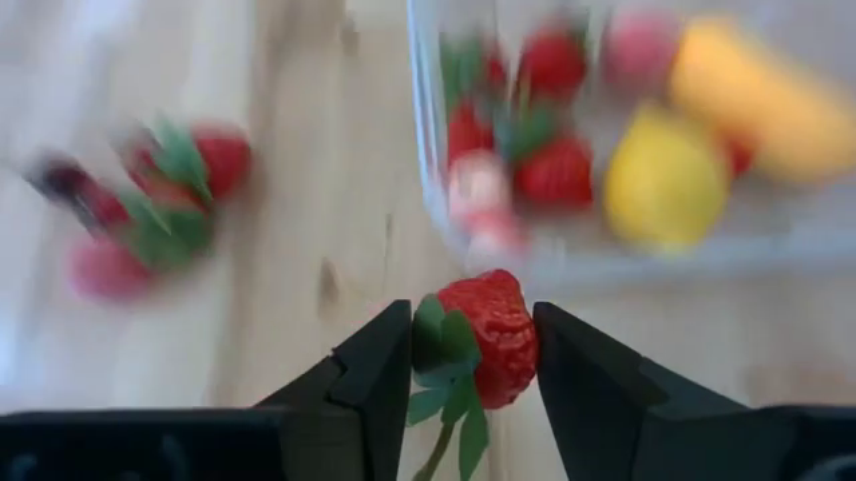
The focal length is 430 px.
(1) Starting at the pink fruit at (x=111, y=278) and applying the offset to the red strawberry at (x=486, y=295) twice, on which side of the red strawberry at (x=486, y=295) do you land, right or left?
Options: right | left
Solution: right
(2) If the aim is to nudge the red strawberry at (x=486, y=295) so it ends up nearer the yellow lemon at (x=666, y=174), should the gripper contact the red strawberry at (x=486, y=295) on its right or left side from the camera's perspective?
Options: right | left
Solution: left
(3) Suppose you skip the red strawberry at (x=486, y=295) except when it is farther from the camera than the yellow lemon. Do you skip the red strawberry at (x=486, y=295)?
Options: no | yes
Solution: yes
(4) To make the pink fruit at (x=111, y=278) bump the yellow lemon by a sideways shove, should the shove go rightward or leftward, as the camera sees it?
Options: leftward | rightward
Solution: rightward
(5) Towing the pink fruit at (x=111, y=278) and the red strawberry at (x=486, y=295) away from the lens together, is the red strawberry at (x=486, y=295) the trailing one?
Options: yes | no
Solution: yes
